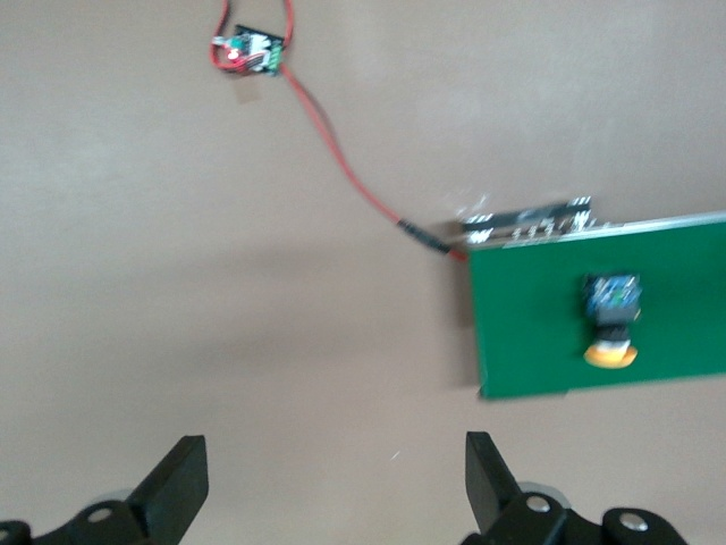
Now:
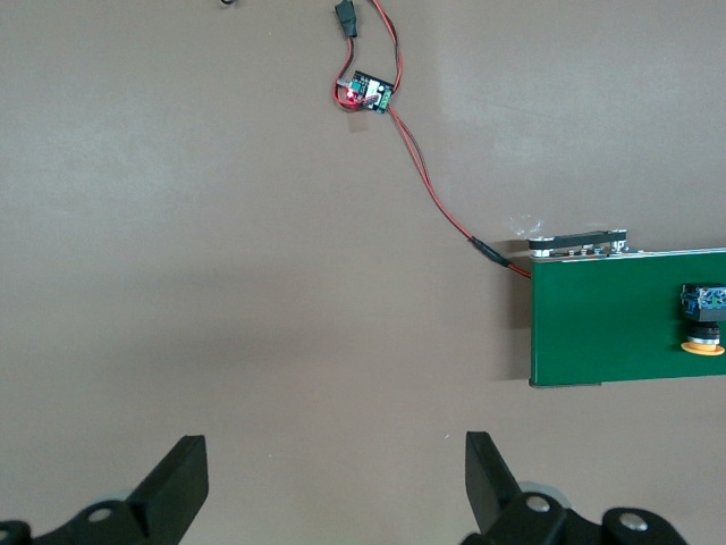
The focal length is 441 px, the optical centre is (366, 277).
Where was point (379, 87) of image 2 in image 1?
[264, 43]
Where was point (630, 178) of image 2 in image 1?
[594, 133]
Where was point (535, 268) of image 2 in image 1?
[471, 255]
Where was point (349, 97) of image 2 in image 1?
[232, 58]
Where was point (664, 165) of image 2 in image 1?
[637, 112]
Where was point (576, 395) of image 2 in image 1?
[546, 402]
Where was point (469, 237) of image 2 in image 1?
[398, 220]
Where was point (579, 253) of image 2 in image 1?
[525, 233]
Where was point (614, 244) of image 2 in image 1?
[575, 219]
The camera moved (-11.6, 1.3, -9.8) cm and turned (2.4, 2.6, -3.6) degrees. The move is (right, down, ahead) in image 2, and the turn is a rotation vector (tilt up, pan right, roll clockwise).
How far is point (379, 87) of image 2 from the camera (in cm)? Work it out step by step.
Same point in image 1: (264, 43)
Lens distortion: small
With the camera's turn undone = (264, 43) rotated by (-2.4, -2.6, 3.6) degrees = (259, 57)
Parallax in x = 259 - 379 = -120 px
Pixels from centre = 259 - 366 = -107 px
Depth = (focal length * move right - pixels from centre * move ahead) / parallax = (441 * (-11.6) - (-107) * (-9.8)) / (-120) = (-5115.6 - 1048.6) / (-120) = -6164.2 / (-120) = 51.4 cm
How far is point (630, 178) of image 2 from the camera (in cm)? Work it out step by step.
Same point in image 1: (594, 133)
Lens distortion: small
With the camera's turn undone = (594, 133) rotated by (-2.4, -2.6, 3.6) degrees = (574, 170)
Parallax in x = 574 - 630 = -56 px
Pixels from centre = 574 - 366 = 208 px
Depth = (focal length * move right - pixels from centre * move ahead) / parallax = (441 * (-11.6) - 208 * (-9.8)) / (-56) = (-5115.6 - (-2038.4)) / (-56) = -3077.2 / (-56) = 54.9 cm
